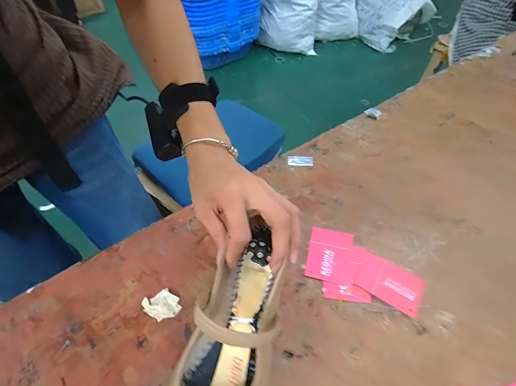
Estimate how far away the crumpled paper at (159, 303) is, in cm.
34.7
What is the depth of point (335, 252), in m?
0.384
